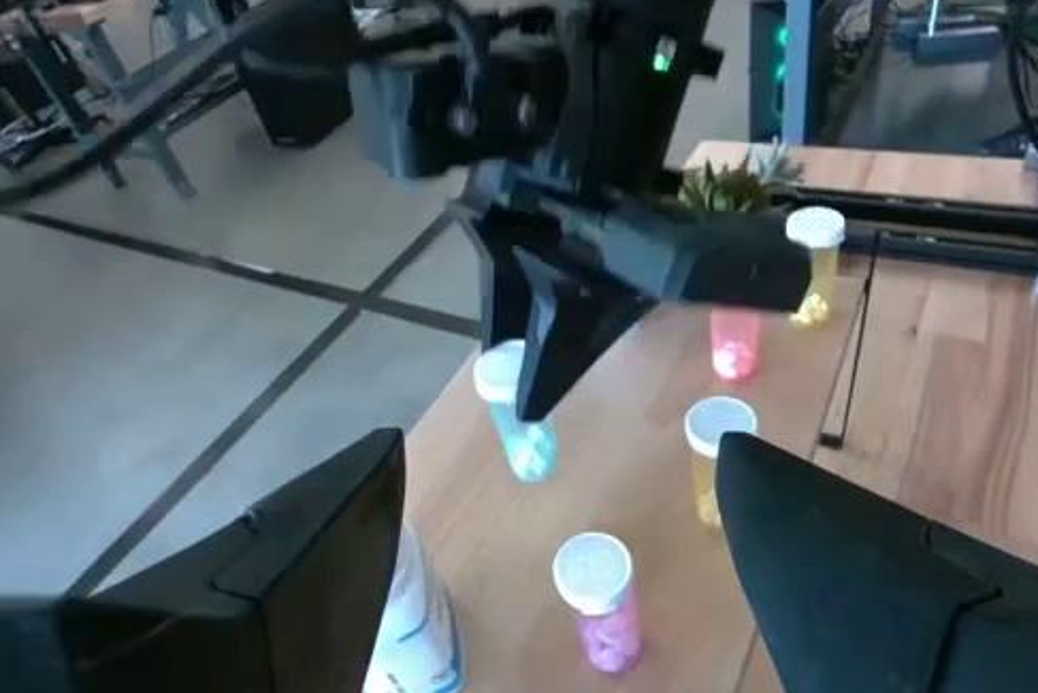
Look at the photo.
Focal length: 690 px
(1) In the wrist camera image, does the small yellow bottle at x=828, y=222 need to be moved right or left to be at the pink bottle at x=595, y=572?
[A] right [B] left
Solution: B
(2) The pink bottle at x=595, y=572 is where the white bottle at x=414, y=679 has to end up. Which way does it move, left or right?
[A] right [B] left
Solution: A
(3) To reach the pink bottle at x=595, y=572, which is stationary, would the small yellow bottle at x=828, y=222 move closer to the camera or farther from the camera?
[A] closer [B] farther
Solution: A
(4) Looking at the gripper camera image, is the pink bottle at x=595, y=572 narrower than 5.1 cm?
[A] No [B] Yes
Solution: B
